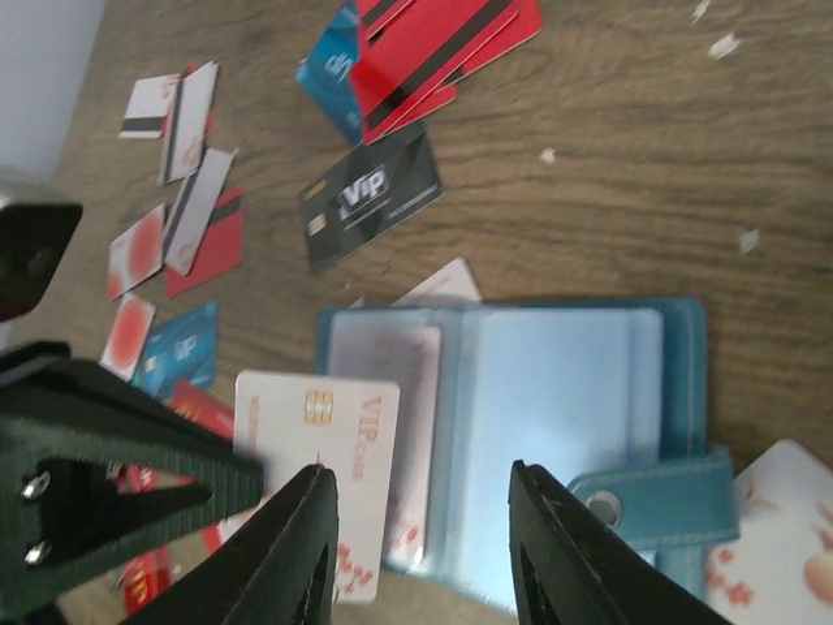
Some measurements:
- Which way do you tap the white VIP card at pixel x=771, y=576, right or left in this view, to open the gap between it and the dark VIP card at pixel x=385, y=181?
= right
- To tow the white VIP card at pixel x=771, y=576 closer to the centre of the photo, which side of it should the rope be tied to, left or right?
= left
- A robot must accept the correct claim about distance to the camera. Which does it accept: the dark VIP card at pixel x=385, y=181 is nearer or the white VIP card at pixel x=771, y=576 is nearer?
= the white VIP card is nearer
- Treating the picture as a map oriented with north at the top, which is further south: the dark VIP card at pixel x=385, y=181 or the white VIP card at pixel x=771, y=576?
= the white VIP card
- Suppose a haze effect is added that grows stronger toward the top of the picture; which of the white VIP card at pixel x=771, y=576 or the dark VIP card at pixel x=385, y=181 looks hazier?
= the dark VIP card
